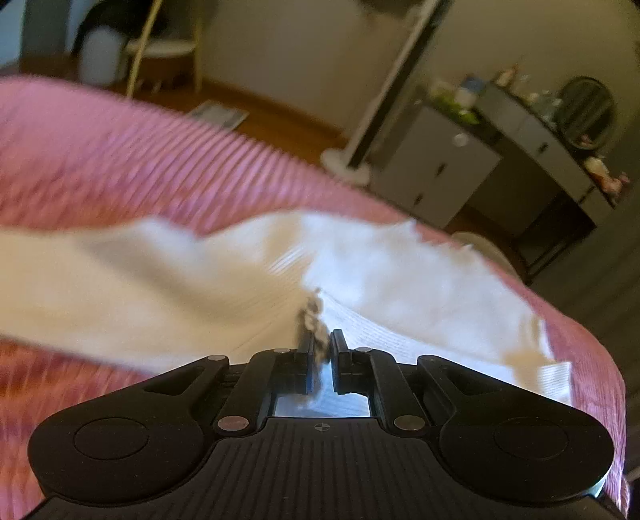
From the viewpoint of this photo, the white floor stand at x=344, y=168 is 136.3 centimetres away.
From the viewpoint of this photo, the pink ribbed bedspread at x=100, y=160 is 22.5 centimetres away.
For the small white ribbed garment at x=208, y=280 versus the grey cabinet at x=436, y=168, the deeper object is the grey cabinet.
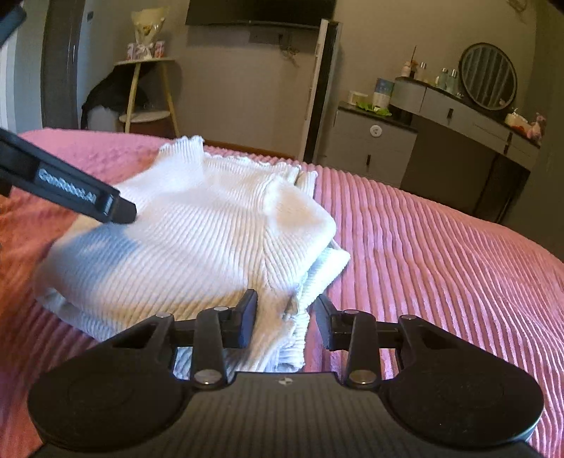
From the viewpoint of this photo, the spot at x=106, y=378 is 4.8 centimetres away.
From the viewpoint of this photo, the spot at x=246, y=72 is 145.8 centimetres away.
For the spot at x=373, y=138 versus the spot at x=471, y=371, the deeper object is the spot at x=373, y=138.
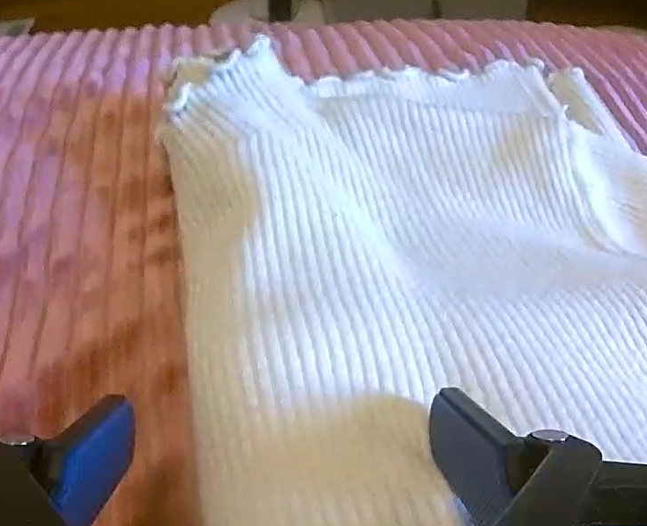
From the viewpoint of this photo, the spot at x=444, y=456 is 13.0 centimetres away.
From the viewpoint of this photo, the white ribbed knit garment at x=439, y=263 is 19.2 centimetres away.
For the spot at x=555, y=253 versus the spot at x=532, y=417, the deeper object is the spot at x=555, y=253.
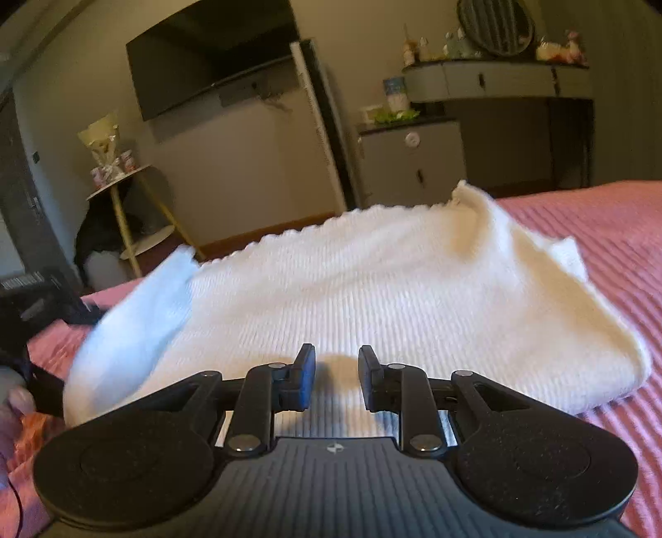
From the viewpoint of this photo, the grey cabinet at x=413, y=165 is 109.2 centimetres away.
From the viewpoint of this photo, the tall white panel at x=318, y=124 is 118.1 centimetres away.
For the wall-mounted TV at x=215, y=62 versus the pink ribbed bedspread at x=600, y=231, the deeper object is the wall-mounted TV.
